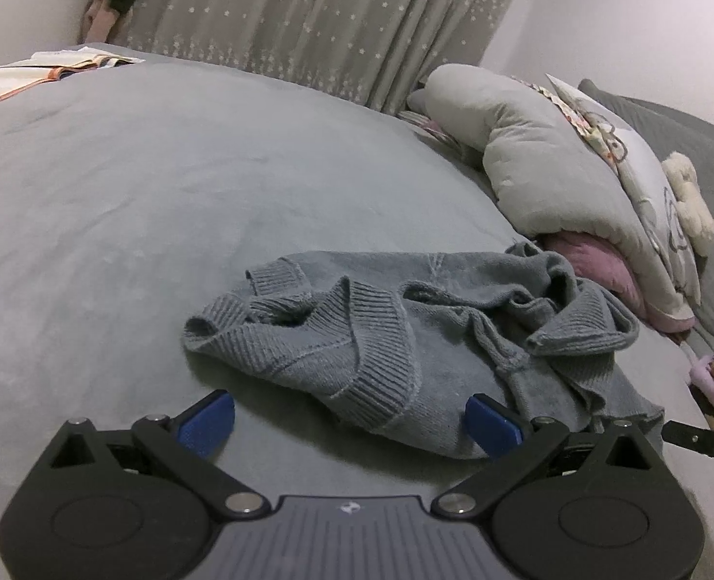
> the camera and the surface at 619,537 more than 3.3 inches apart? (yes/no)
No.
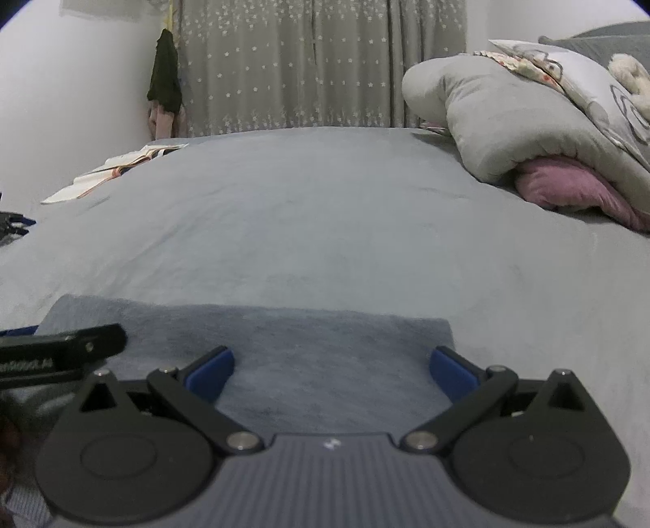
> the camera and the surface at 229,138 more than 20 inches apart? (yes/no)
Yes.
